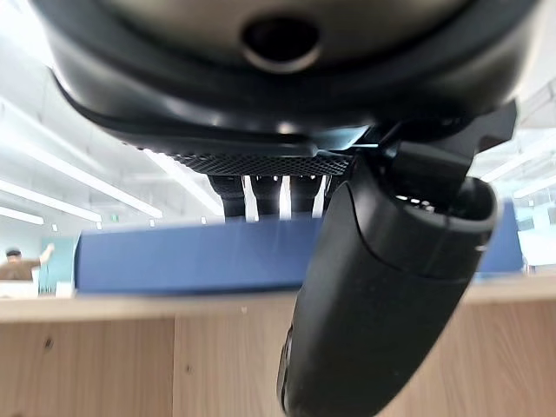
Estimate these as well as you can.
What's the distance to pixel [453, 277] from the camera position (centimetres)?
6.5 cm.
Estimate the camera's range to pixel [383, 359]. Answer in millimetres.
77 mm.
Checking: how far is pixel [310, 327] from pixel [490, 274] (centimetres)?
12.1 cm.
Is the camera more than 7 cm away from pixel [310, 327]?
Yep.
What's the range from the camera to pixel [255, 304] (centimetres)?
13.4 cm.
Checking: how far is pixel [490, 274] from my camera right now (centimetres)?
14.6 cm.
